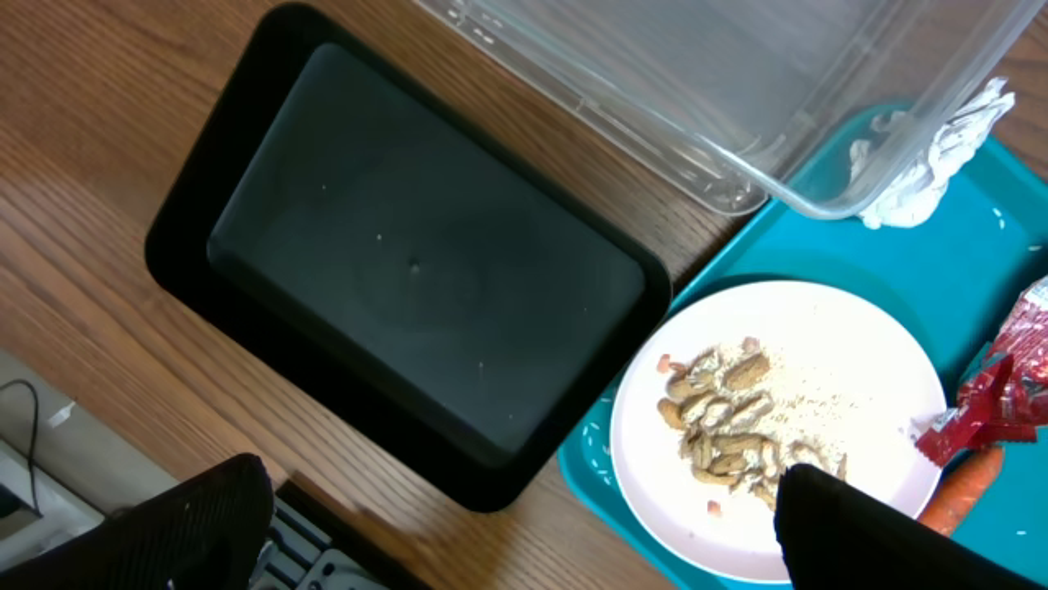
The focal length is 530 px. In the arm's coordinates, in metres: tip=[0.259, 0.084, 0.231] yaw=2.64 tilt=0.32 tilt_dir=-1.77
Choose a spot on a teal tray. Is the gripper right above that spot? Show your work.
Teal tray: at (944, 271)
Spot straight below the gripper: (562, 294)
Error right in the picture ≈ 0.217 m
Error up in the picture ≈ 0.019 m
Picture right, in the arm's axes = (cos(yaw), sin(yaw)) = (cos(2.64), sin(2.64)) = (-0.877, 0.481)
Picture up, in the arm's axes = (-sin(yaw), cos(yaw)) = (-0.481, -0.877)
Move = error right × picture right + error up × picture up = 0.217 × (-0.877, 0.481) + 0.019 × (-0.481, -0.877) = (-0.199, 0.088) m
Target = tip + move = (0.259, 0.084) + (-0.199, 0.088) = (0.060, 0.172) m
Length of the move = √((-0.199)² + 0.088²) = 0.218 m
Lined up (within 0.02 m)? 0.218 ≥ 0.02, so no
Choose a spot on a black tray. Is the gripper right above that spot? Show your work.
Black tray: at (372, 246)
Spot straight below the gripper: (562, 294)
Error right in the picture ≈ -0.120 m
Error up in the picture ≈ 0.028 m
Picture right, in the arm's axes = (cos(yaw), sin(yaw)) = (cos(2.64), sin(2.64)) = (-0.877, 0.481)
Picture up, in the arm's axes = (-sin(yaw), cos(yaw)) = (-0.481, -0.877)
Move = error right × picture right + error up × picture up = -0.120 × (-0.877, 0.481) + 0.028 × (-0.481, -0.877) = (0.092, -0.082) m
Target = tip + move = (0.259, 0.084) + (0.092, -0.082) = (0.351, 0.002) m
Length of the move = √(0.092² + (-0.082)²) = 0.123 m
Lined up (within 0.02 m)? 0.123 ≥ 0.02, so no
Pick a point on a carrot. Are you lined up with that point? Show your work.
Carrot: at (970, 481)
Spot straight below the gripper: (562, 294)
Error right in the picture ≈ 0.236 m
Error up in the picture ≈ -0.100 m
Picture right, in the arm's axes = (cos(yaw), sin(yaw)) = (cos(2.64), sin(2.64)) = (-0.877, 0.481)
Picture up, in the arm's axes = (-sin(yaw), cos(yaw)) = (-0.481, -0.877)
Move = error right × picture right + error up × picture up = 0.236 × (-0.877, 0.481) + (-0.100) × (-0.481, -0.877) = (-0.159, 0.201) m
Target = tip + move = (0.259, 0.084) + (-0.159, 0.201) = (0.100, 0.285) m
Length of the move = √((-0.159)² + 0.201²) = 0.256 m
Lined up (within 0.02 m)? 0.256 ≥ 0.02, so no
